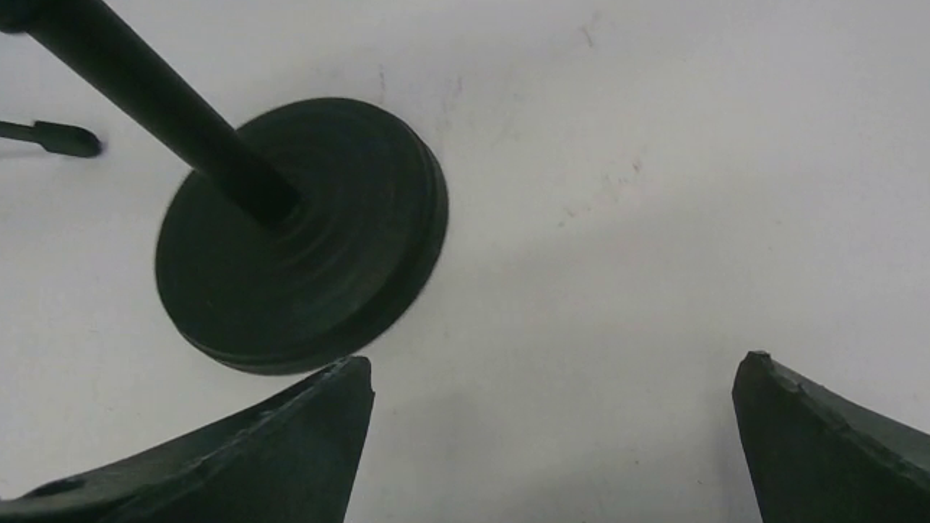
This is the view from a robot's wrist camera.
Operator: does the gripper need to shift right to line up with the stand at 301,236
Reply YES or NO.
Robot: NO
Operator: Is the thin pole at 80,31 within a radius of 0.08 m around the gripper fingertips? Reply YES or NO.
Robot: NO
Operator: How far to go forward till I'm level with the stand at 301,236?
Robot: 6.6 cm
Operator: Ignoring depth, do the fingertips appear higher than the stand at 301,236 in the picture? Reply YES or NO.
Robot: NO
